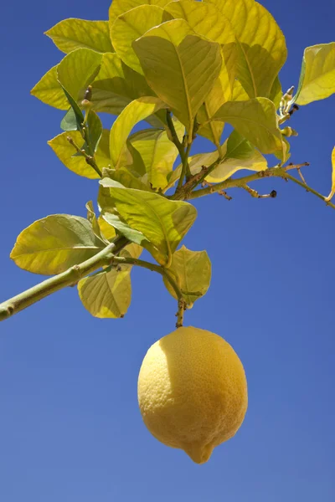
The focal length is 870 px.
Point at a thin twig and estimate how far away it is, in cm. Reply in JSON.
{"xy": [85, 156], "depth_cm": 55.9}
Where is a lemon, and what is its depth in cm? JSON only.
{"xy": [192, 391], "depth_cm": 51.4}
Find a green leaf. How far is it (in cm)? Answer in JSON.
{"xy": [179, 67], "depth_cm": 54.4}
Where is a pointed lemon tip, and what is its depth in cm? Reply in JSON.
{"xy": [199, 453], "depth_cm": 53.9}
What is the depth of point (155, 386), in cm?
52.7
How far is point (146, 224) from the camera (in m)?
0.55
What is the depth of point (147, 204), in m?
0.53
